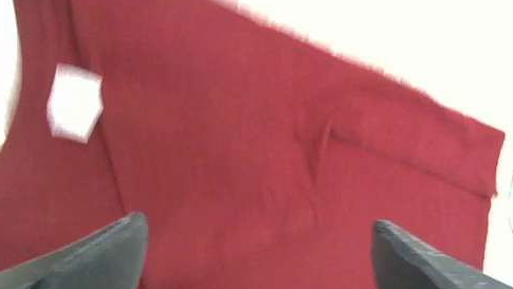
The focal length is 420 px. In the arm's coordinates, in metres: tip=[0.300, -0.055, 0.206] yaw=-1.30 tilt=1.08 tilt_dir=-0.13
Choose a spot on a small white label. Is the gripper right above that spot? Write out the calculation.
Small white label: at (74, 105)
Where the gripper would land: (112, 213)
Error right in the picture ≈ -0.030 m
Error up in the picture ≈ 0.077 m
Picture right, in the arm's axes = (cos(yaw), sin(yaw)) = (cos(-1.30), sin(-1.30)) = (0.267, -0.964)
Picture up, in the arm's axes = (-sin(yaw), cos(yaw)) = (0.964, 0.267)
Move = error right · picture right + error up · picture up = -0.030 · (0.267, -0.964) + 0.077 · (0.964, 0.267) = (0.066, 0.049) m
Target = tip + move = (0.300, -0.055) + (0.066, 0.049) = (0.366, -0.006) m
Distance to move = √(0.066² + 0.049²) = 0.082 m
Lined up (within 0.02 m)? 0.082 ≥ 0.02, so no
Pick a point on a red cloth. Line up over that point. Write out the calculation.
Red cloth: at (259, 148)
Where the gripper would land: (112, 213)
Error right in the picture ≈ 0.127 m
Error up in the picture ≈ 0.059 m
Picture right, in the arm's axes = (cos(yaw), sin(yaw)) = (cos(-1.30), sin(-1.30)) = (0.267, -0.964)
Picture up, in the arm's axes = (-sin(yaw), cos(yaw)) = (0.964, 0.267)
Move = error right · picture right + error up · picture up = 0.127 · (0.267, -0.964) + 0.059 · (0.964, 0.267) = (0.091, -0.107) m
Target = tip + move = (0.300, -0.055) + (0.091, -0.107) = (0.391, -0.162) m
Distance to move = √(0.091² + (-0.107)²) = 0.140 m
Lined up already (within 0.02 m)? 0.140 ≥ 0.02, so no
